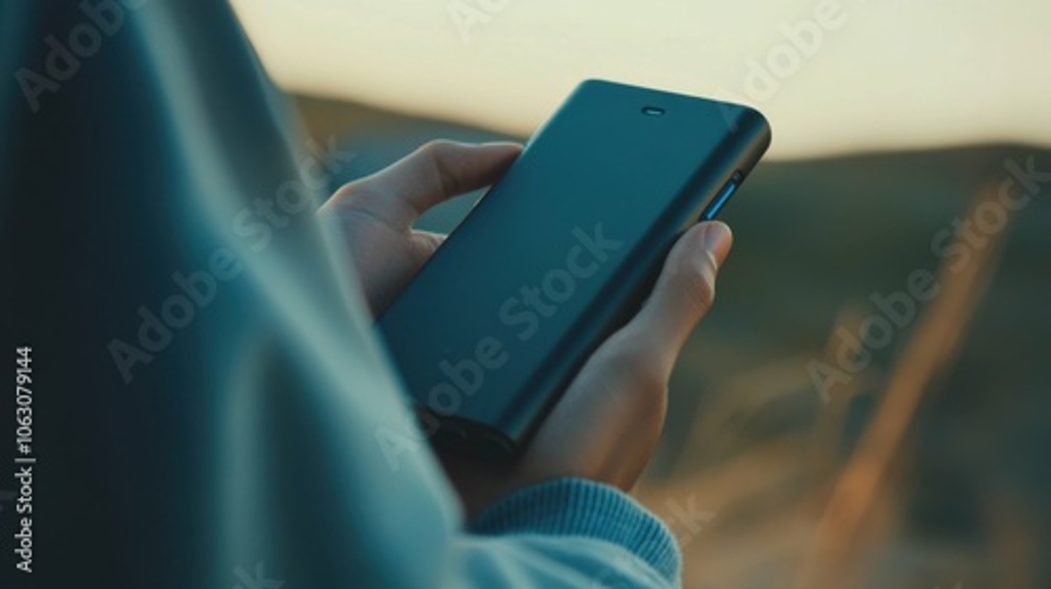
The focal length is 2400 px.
If I'm looking through this camera, how far away is the knit cuff? Tell me briefly. Approximately 97.0 centimeters.
